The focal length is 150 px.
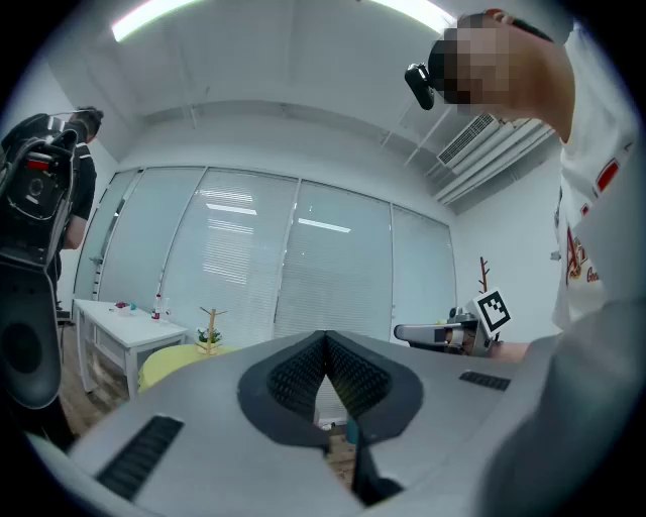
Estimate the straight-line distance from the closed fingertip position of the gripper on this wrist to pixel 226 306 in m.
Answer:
1.312

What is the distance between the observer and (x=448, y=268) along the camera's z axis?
165.4 centimetres

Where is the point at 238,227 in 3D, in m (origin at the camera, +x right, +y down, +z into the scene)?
(-0.767, -0.276, 1.276)

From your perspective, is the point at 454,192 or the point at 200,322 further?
the point at 454,192

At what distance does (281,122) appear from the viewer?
5.636 feet

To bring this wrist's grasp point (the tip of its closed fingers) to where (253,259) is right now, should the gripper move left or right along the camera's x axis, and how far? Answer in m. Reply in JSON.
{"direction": "left", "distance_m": 0.598}

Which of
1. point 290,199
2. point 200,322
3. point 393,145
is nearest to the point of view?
point 200,322

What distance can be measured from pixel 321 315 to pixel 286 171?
151.4 centimetres

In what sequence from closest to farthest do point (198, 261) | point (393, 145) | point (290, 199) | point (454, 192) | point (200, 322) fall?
point (200, 322)
point (198, 261)
point (290, 199)
point (454, 192)
point (393, 145)

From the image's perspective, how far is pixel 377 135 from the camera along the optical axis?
188.5cm

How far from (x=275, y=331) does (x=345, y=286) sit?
707 mm

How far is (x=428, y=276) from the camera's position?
1546 millimetres

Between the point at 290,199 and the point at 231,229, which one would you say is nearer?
the point at 231,229

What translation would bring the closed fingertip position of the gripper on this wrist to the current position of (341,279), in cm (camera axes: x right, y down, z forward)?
(16.0, 13.7, 122.5)

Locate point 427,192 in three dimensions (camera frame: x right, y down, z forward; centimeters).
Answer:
(157.2, -98.5, 192.4)

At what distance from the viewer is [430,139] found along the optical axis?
1570 millimetres

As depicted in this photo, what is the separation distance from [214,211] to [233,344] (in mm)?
1220

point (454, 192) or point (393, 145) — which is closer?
point (454, 192)

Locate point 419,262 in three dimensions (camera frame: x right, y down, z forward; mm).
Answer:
(1098, 48, 1563)

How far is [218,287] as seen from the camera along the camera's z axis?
1118 millimetres

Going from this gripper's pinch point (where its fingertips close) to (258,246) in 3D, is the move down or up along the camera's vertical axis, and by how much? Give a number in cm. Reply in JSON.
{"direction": "up", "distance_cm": 14.9}

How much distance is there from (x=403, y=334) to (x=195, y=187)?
2009 millimetres

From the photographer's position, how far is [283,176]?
1.481m

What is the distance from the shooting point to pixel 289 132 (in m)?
1.685

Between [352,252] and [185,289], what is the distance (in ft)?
5.094

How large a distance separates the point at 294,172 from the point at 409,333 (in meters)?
1.755

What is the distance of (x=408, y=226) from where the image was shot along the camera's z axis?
1661 millimetres
